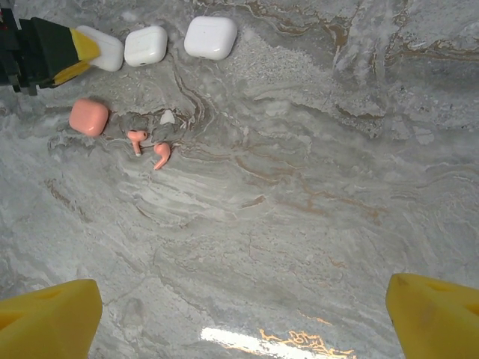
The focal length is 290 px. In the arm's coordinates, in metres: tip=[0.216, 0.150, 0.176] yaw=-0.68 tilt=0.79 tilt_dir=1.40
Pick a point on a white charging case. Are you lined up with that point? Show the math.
White charging case: at (210, 37)
Going straight down, the gripper lands at: (334, 262)
Gap right in the picture ≈ -0.099 m
Gap up in the picture ≈ 0.227 m
Picture right, in the arm's axes = (cos(yaw), sin(yaw)) = (cos(-0.68), sin(-0.68)) = (0.778, -0.629)
Picture up, in the arm's axes = (-sin(yaw), cos(yaw)) = (0.629, 0.778)
Move = gap right × picture right + gap up × picture up = -0.099 × (0.778, -0.629) + 0.227 × (0.629, 0.778) = (0.066, 0.239) m
Target = tip + move = (0.216, 0.150) + (0.066, 0.239) = (0.282, 0.389) m
Length of the move = √(0.066² + 0.239²) = 0.248 m
Lined up (within 0.02 m)? 0.248 ≥ 0.02, so no
